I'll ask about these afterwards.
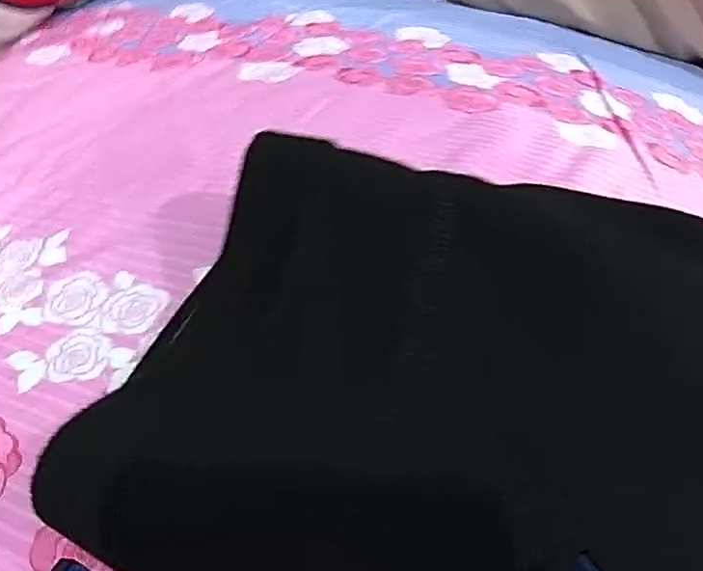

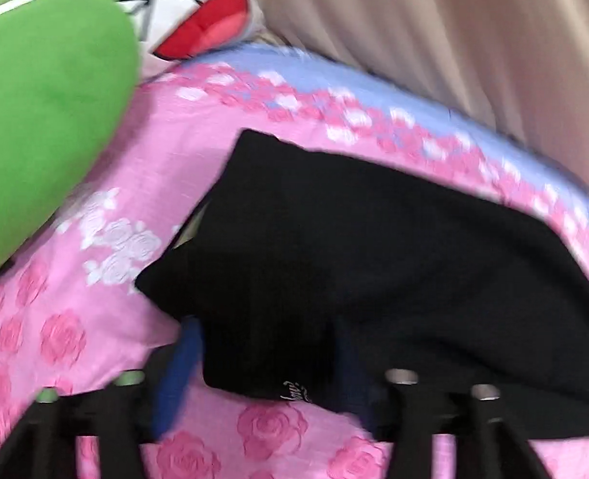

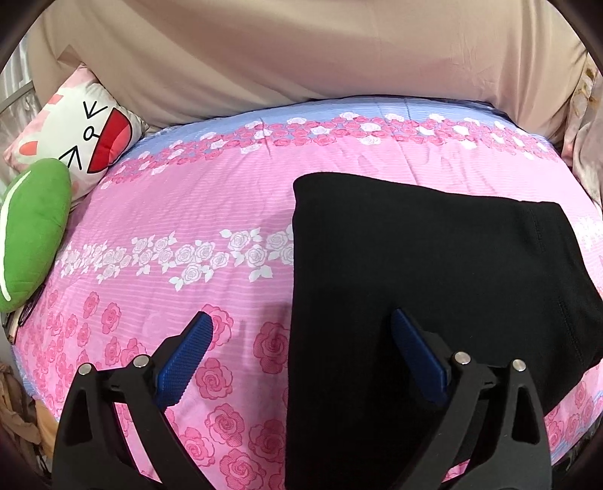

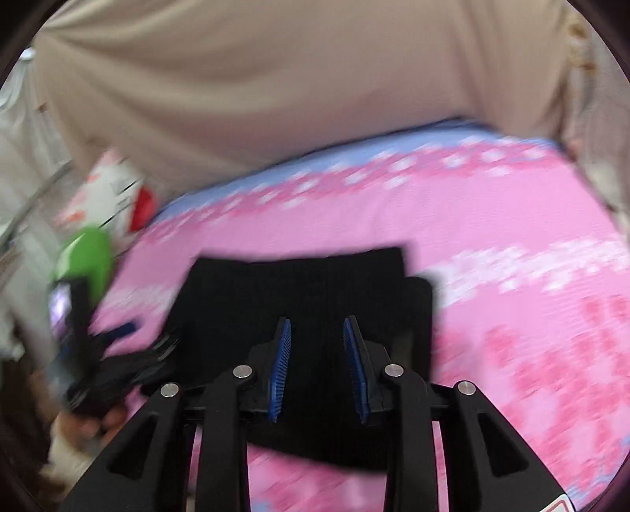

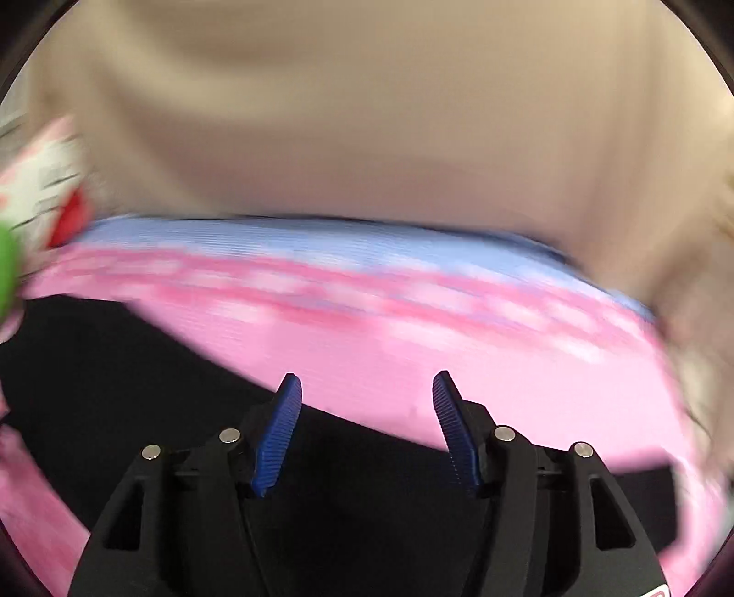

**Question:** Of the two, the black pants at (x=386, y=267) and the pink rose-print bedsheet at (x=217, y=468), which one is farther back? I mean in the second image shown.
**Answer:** Probably the black pants.

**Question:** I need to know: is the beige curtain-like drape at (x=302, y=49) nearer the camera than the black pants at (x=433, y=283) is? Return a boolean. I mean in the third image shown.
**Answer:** False

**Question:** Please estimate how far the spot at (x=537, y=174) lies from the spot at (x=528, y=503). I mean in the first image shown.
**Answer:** Roughly 19.2 centimeters.

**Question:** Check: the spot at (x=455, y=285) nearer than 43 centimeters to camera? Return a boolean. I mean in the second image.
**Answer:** True

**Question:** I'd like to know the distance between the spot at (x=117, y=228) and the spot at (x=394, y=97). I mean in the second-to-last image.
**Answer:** Approximately 91.3 centimeters.

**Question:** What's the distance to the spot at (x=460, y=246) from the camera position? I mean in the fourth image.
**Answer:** Depth: 25.9 centimeters.

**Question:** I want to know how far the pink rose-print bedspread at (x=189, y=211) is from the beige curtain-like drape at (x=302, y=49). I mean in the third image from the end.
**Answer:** Around 35.0 centimeters, point to point.

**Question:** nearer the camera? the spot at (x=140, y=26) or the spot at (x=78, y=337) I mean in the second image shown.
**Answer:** The nearer one is the spot at (x=78, y=337).

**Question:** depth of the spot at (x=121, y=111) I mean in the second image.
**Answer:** I'd estimate 21.1 centimeters.

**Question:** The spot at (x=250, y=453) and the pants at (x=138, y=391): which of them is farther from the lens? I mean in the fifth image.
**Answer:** Looks like the pants at (x=138, y=391).

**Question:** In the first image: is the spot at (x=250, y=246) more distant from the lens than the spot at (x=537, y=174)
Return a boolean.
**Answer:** False

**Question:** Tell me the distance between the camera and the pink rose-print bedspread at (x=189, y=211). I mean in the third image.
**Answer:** Somewhere near 27.8 centimeters.

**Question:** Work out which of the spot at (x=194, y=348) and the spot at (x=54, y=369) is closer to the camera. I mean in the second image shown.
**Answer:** the spot at (x=194, y=348)

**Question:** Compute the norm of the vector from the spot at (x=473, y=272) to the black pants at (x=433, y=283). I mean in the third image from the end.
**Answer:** 3.6 centimeters

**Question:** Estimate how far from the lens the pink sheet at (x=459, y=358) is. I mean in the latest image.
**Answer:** Roughly 25.0 centimeters from the viewpoint.

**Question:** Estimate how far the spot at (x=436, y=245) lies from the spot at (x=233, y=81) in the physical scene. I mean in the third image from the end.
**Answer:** 50.9 centimeters

